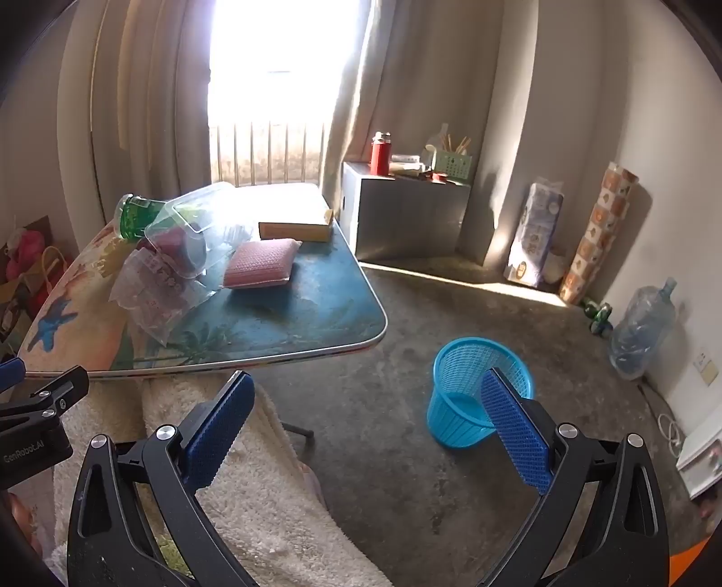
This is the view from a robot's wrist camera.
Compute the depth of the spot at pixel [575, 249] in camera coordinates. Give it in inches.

48 in

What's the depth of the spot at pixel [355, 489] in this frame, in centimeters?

52 cm

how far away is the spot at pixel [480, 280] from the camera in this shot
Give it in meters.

1.25 m

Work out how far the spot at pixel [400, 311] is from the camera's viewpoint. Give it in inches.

40 in

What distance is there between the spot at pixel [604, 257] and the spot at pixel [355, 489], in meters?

1.46 m

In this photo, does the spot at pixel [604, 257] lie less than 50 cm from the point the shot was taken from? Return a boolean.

false

